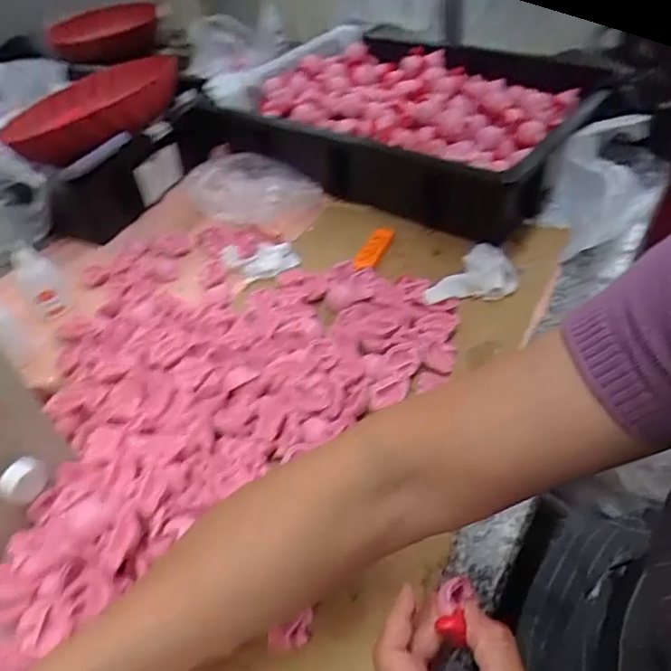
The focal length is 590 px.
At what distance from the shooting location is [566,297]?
1.954 ft

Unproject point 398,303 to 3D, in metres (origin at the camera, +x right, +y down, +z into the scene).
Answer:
(0.060, -0.031, 0.571)

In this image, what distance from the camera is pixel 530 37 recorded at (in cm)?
85.4

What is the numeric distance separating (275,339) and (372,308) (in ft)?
0.319

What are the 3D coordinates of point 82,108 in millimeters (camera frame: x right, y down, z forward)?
(-414, -372, 973)

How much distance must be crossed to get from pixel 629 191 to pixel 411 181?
0.221 metres

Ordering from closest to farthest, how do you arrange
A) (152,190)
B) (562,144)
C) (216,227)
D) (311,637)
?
(311,637), (562,144), (216,227), (152,190)

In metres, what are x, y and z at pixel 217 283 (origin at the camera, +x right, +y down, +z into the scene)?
(-0.131, -0.058, 0.662)

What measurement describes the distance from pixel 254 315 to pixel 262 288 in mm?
48

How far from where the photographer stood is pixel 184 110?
792 mm

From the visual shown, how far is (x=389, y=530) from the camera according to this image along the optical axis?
31.3cm

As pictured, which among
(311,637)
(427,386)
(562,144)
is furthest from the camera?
(562,144)

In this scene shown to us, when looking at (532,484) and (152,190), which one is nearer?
(532,484)

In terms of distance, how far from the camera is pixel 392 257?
2.153 feet

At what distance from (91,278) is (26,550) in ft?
1.127

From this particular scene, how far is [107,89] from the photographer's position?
3.131 ft

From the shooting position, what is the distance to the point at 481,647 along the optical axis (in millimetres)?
310

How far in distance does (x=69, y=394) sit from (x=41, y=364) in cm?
11.9

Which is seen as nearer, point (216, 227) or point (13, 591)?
point (13, 591)

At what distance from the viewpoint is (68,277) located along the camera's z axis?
2.138 feet

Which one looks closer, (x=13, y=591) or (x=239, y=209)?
(x=13, y=591)

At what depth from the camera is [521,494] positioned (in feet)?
0.980

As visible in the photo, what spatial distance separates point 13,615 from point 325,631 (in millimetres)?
207
